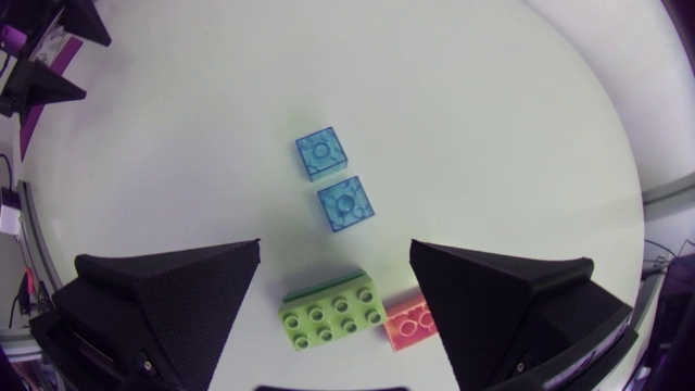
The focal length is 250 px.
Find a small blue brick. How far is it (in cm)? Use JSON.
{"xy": [343, 199], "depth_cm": 17.3}
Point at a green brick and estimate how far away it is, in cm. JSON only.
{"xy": [331, 313], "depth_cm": 13.6}
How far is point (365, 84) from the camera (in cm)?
22.1
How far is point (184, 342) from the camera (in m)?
0.05
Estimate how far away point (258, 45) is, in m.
0.23
